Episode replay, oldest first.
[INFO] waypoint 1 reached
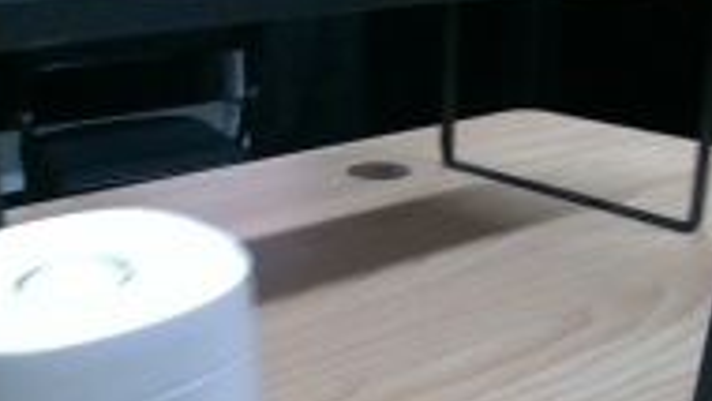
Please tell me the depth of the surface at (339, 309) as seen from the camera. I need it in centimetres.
Close to 44.8 centimetres.

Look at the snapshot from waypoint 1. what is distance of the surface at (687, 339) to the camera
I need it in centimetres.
Depth: 42.5 centimetres.

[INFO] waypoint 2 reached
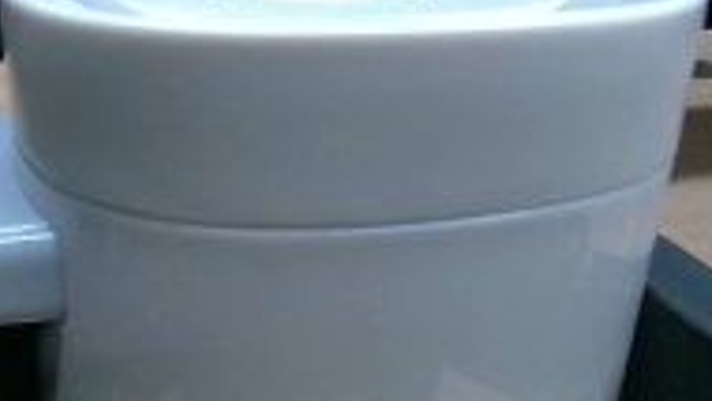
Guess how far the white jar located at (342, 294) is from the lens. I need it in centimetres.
Around 6.3 centimetres.

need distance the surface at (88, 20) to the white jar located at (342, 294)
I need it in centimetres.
approx 2.8 centimetres

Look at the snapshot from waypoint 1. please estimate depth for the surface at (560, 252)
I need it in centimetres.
That's 53.6 centimetres.

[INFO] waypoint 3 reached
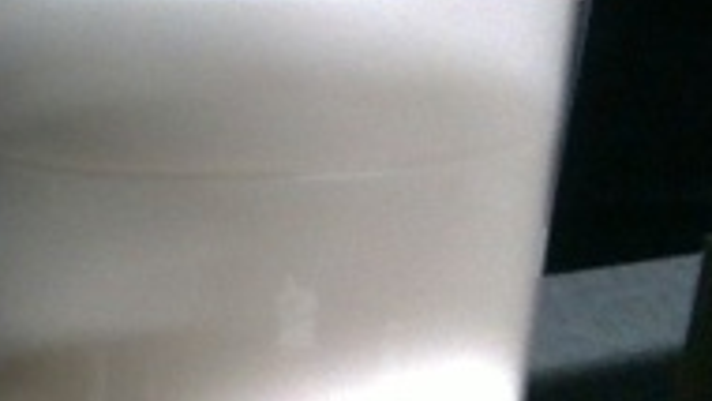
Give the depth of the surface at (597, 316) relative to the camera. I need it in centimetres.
32.1 centimetres from the camera.

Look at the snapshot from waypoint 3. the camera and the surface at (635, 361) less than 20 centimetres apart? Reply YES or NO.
NO

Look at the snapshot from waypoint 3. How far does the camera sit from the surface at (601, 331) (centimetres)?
It's about 31.0 centimetres away.

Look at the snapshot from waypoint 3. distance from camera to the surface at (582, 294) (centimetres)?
About 33.8 centimetres from the camera.

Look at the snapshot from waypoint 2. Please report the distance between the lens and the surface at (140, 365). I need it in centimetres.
That's 6.8 centimetres.

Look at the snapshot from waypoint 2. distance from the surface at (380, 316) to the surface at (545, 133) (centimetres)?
Straight line: 1.9 centimetres.

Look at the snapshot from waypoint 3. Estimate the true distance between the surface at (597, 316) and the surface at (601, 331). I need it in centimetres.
Just about 1.1 centimetres.

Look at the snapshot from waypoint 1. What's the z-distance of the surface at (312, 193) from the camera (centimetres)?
Around 65.5 centimetres.

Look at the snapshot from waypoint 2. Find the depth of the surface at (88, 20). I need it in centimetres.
Roughly 5.9 centimetres from the viewpoint.

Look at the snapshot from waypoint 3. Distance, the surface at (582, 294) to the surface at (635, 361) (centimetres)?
The distance is about 4.6 centimetres.

